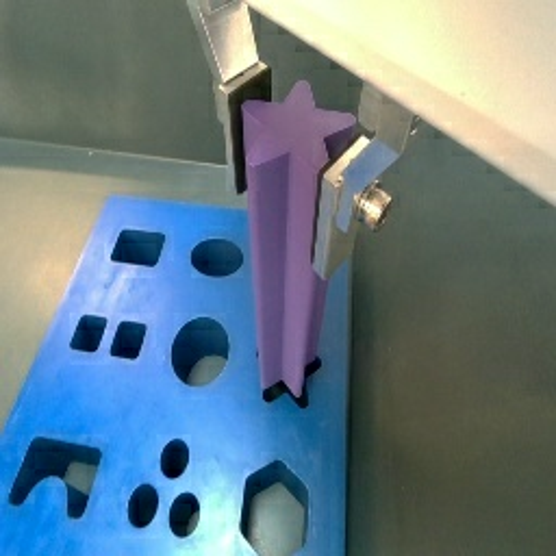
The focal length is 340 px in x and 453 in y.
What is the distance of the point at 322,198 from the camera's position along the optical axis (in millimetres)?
114

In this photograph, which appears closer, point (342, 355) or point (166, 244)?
point (342, 355)

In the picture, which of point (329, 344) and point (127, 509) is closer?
point (127, 509)

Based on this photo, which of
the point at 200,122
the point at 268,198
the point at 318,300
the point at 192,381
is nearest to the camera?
the point at 268,198

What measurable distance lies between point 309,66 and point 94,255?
0.249m

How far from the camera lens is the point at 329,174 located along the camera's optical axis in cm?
10.8

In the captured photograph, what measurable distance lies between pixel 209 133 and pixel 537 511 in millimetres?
377

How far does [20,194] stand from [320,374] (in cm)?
39.2

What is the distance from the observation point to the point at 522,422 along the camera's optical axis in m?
0.178

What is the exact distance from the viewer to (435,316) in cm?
24.3

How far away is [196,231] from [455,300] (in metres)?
0.211

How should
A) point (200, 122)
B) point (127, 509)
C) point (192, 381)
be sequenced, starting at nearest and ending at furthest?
point (127, 509) < point (192, 381) < point (200, 122)

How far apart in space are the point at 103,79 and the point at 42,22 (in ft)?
0.236

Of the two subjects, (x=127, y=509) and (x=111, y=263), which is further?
(x=111, y=263)

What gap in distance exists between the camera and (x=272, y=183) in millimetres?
124

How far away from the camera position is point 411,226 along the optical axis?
0.966ft

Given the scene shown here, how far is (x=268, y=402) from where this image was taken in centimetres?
23.2

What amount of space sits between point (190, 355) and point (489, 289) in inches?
8.71

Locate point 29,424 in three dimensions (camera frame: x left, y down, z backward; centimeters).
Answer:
(16.5, 7.5, -22.8)

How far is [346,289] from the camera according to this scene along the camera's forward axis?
0.274 metres

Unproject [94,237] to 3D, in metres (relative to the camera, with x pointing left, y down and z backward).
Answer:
(0.159, -0.027, -0.302)

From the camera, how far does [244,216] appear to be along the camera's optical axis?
1.018ft

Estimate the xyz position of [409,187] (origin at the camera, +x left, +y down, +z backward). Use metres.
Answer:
(-0.128, -0.063, -0.315)
